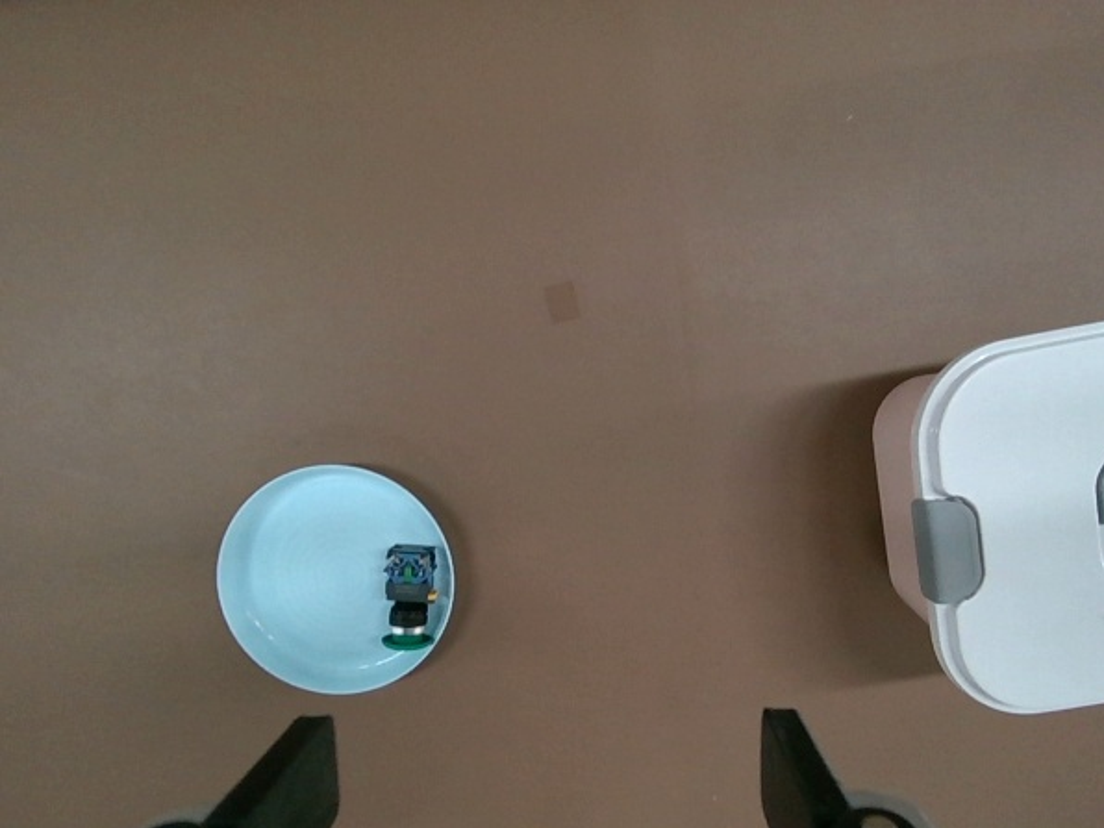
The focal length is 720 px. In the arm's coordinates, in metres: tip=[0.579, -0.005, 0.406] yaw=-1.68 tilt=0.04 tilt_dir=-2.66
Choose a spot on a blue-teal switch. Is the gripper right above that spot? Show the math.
Blue-teal switch: at (410, 593)
Going straight down, the gripper lands at: (576, 470)
Gap right in the picture ≈ -0.128 m
Gap up in the picture ≈ -0.088 m
Picture right, in the arm's axes = (cos(yaw), sin(yaw)) = (cos(-1.68), sin(-1.68)) = (-0.109, -0.994)
Picture up, in the arm's axes = (-sin(yaw), cos(yaw)) = (0.994, -0.109)
Move = gap right × picture right + gap up × picture up = -0.128 × (-0.109, -0.994) + (-0.088) × (0.994, -0.109) = (-0.074, 0.137) m
Goal = tip + move = (0.579, -0.005) + (-0.074, 0.137) = (0.505, 0.132) m
Distance to move = √((-0.074)² + 0.137²) = 0.156 m
Lined up (within 0.02 m)? 0.156 ≥ 0.02, so no
